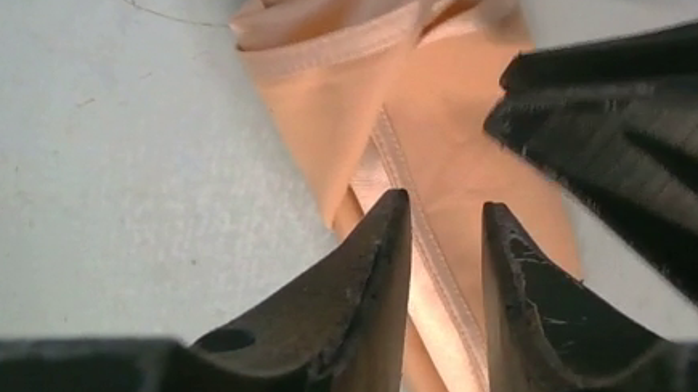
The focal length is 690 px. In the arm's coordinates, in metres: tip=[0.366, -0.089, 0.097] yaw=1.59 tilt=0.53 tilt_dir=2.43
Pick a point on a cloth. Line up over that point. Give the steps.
Cloth: pixel (382, 37)
Spot straight below the gripper: (373, 113)
Error right in the picture: about 0.003 m
Error up in the picture: about 0.022 m
Picture right, in the arm's axes = (cos(yaw), sin(yaw)) = (cos(1.59), sin(1.59)) = (-0.019, 1.000)
Picture up, in the arm's axes = (-sin(yaw), cos(yaw)) = (-1.000, -0.019)
Move = error right * picture right + error up * picture up = 0.003 * (-0.019, 1.000) + 0.022 * (-1.000, -0.019) = (-0.022, 0.003) m
New position = tip + move = (0.366, -0.089) + (-0.022, 0.003) = (0.344, -0.086) m
Length of the move = sqrt((-0.022)^2 + 0.003^2) = 0.022 m
Lined up to begin with (within 0.02 m)? 0.022 >= 0.02, so no
